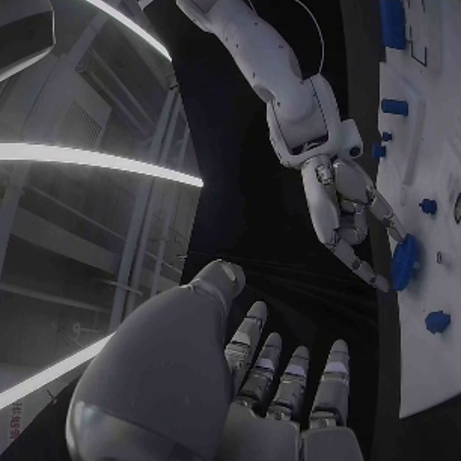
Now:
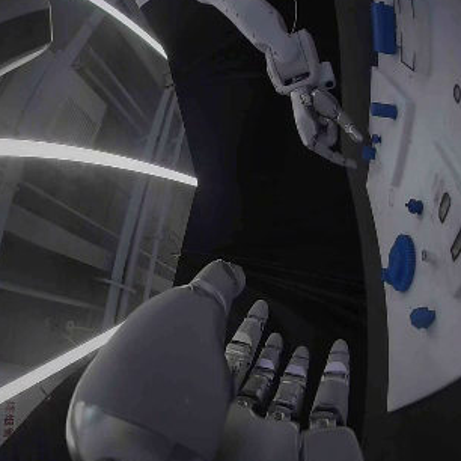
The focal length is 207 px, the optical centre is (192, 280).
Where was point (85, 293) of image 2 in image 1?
[91, 295]
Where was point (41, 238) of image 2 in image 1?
[47, 241]
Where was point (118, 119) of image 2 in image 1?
[122, 122]
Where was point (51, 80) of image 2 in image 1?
[56, 84]
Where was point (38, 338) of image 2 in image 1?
[44, 340]
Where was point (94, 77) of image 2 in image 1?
[98, 80]
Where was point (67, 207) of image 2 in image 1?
[72, 209]
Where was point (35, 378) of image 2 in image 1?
[41, 381]
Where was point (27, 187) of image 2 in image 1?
[33, 190]
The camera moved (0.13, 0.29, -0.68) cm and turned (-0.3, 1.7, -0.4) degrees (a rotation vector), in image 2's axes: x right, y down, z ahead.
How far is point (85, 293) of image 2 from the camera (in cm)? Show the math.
In image 1: (91, 295)
Lens distortion: too large to triangulate
Depth: about 244.8 cm
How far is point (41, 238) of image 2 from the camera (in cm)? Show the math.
In image 1: (47, 241)
Lens distortion: too large to triangulate
Depth: about 177.8 cm
